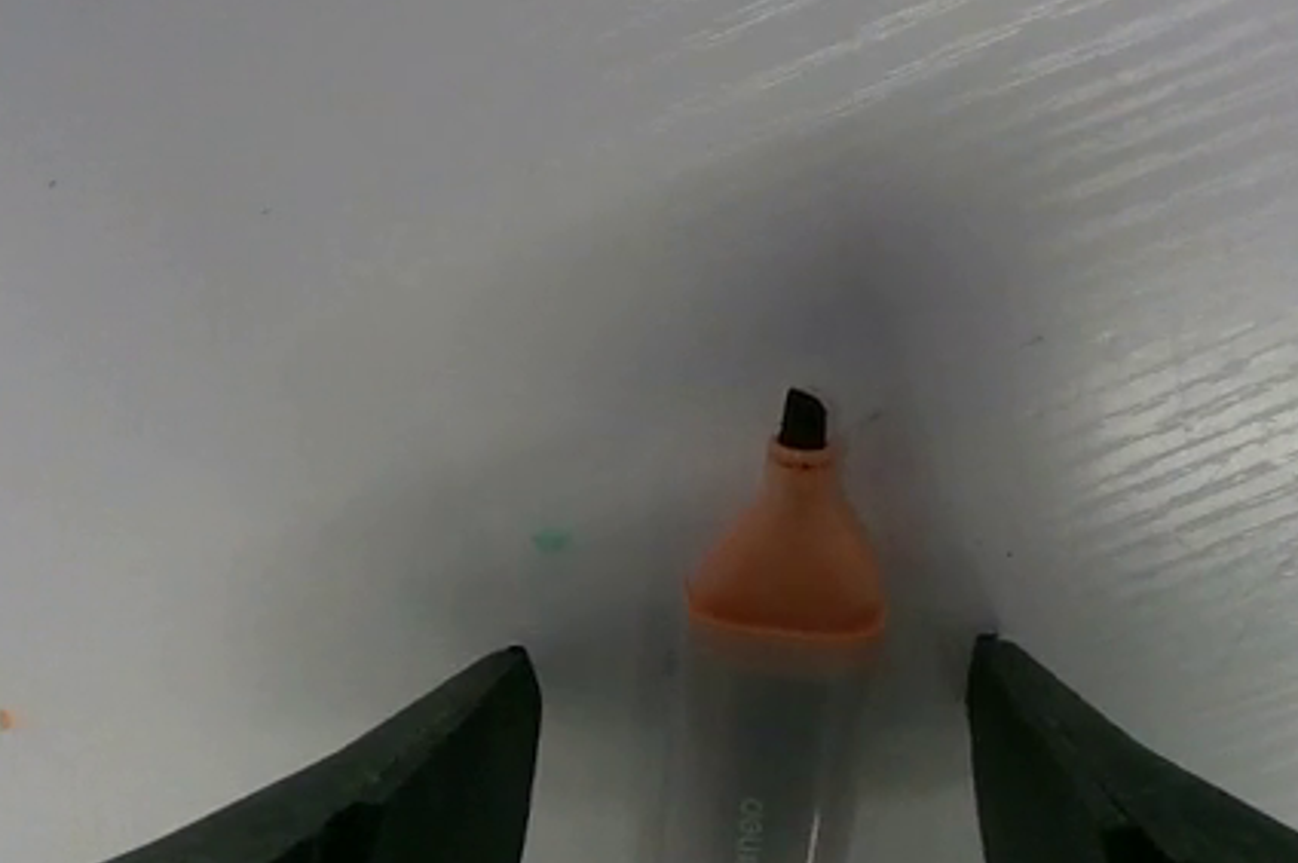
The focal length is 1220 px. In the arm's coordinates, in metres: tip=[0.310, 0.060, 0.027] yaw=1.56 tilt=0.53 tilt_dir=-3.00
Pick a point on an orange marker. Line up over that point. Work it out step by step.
Orange marker: at (791, 613)
Going straight down, the gripper lands at: (749, 673)
Gap right in the image ≈ 0.006 m
Gap up in the image ≈ 0.012 m
Image right, in the arm's axes = (cos(yaw), sin(yaw)) = (cos(1.56), sin(1.56)) = (0.011, 1.000)
Image up, in the arm's axes = (-sin(yaw), cos(yaw)) = (-1.000, 0.011)
Move = gap right · image right + gap up · image up = 0.006 · (0.011, 1.000) + 0.012 · (-1.000, 0.011) = (-0.012, 0.006) m
New position = tip + move = (0.310, 0.060) + (-0.012, 0.006) = (0.298, 0.066) m
Length of the move = √((-0.012)² + 0.006²) = 0.013 m
Lined up to begin with (within 0.02 m)? 0.013 < 0.02, so yes
